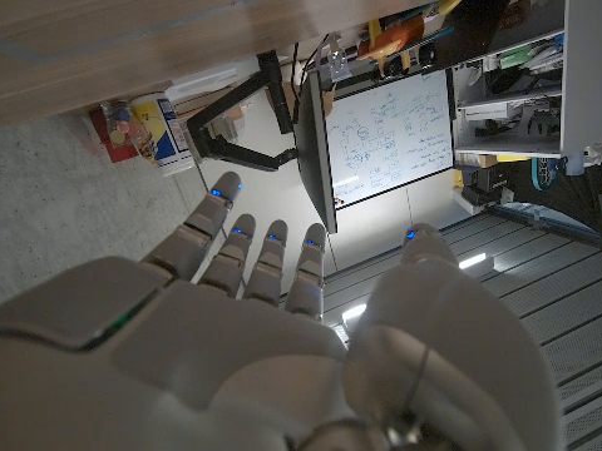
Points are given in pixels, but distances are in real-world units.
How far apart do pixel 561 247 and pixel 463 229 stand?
2.501 ft

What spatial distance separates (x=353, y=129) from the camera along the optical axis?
7.017 feet

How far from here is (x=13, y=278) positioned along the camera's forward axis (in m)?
0.472

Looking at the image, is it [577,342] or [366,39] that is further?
[577,342]

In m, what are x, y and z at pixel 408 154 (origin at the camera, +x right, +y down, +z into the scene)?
(0.895, -0.542, 2.276)

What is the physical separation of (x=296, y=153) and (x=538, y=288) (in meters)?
1.987

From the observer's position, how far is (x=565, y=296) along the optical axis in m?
1.717

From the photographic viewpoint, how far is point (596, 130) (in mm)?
1616

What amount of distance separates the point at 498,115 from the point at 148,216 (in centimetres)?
242.1

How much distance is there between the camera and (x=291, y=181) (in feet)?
7.967

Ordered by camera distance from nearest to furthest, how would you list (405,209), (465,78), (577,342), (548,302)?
(577,342) < (548,302) < (465,78) < (405,209)

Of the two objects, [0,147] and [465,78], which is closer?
[0,147]

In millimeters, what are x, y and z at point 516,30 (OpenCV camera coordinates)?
(1626, -1358, 2053)

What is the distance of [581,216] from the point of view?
6.221 ft

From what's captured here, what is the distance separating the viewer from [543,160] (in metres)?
1.993

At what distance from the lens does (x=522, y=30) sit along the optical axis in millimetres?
1991

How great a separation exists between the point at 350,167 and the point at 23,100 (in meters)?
1.975

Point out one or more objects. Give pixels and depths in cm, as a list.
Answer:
- whiteboard-like screen (391,132): 219.5 cm
